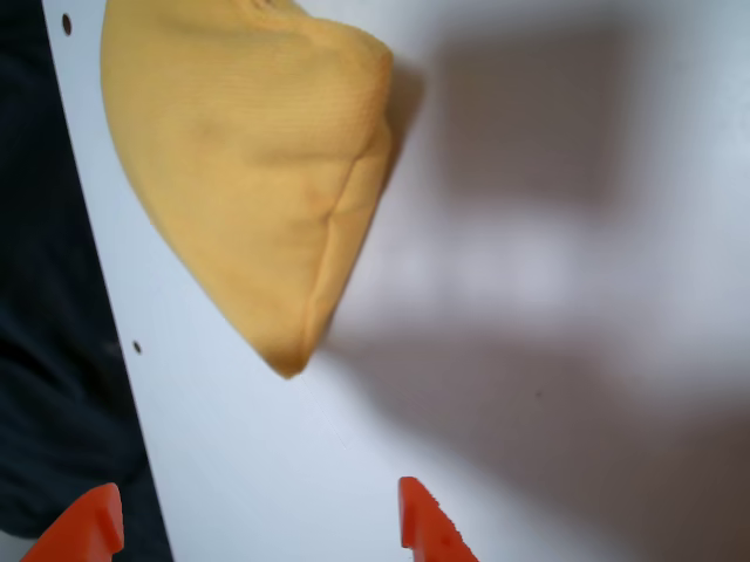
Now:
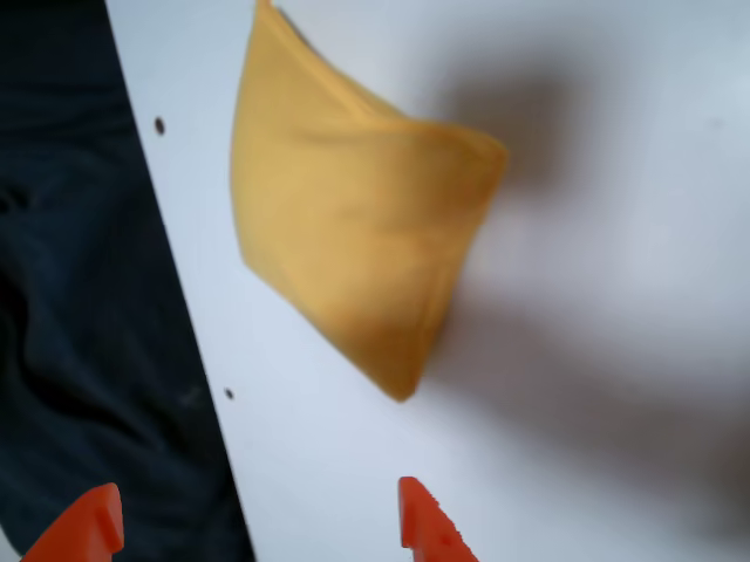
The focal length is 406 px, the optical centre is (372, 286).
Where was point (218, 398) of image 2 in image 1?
[127, 352]
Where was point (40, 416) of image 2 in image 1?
out of view
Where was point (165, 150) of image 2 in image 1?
[71, 54]
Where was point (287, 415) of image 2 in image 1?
[194, 379]
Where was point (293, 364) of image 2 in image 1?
[200, 324]
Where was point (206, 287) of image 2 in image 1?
[112, 224]
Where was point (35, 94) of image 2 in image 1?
out of view
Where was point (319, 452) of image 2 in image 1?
[224, 423]
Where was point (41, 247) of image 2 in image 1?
out of view
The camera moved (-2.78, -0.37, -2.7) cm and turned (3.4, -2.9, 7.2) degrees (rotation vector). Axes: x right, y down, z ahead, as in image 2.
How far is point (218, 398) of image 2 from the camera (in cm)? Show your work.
Same point in image 1: (127, 352)
Lens distortion: small
With the camera's turn undone = (127, 352) rotated by (-3.4, 2.9, -7.2) degrees = (163, 403)
Parallax in x = 163 - 218 = -55 px
Pixels from centre = 163 - 372 = -209 px
Depth = (focal length * move right - pixels from centre * move ahead) / parallax = (406 * (-2.78) - (-209) * (-2.7)) / (-55) = (-1128.68 - 564.3) / (-55) = -1692.98 / (-55) = 30.8 cm
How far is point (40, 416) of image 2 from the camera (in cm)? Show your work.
Same point in image 1: out of view, so can't triangulate
Estimated depth: about 44.7 cm
